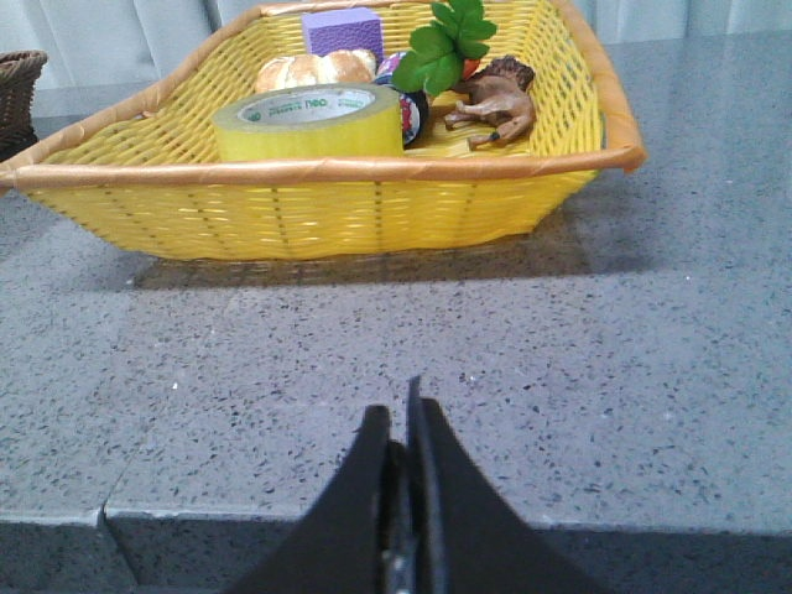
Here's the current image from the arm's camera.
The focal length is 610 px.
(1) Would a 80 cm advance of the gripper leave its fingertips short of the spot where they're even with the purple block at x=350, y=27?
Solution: no
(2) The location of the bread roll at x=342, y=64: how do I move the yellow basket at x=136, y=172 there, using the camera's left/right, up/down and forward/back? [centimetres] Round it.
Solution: right: 8 cm, up: 12 cm, forward: 19 cm
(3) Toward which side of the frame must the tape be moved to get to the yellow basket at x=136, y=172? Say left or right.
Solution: left
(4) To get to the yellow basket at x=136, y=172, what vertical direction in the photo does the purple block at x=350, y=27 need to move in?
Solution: down
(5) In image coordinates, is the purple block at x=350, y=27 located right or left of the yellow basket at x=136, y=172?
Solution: right
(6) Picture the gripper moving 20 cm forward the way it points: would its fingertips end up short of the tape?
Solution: yes
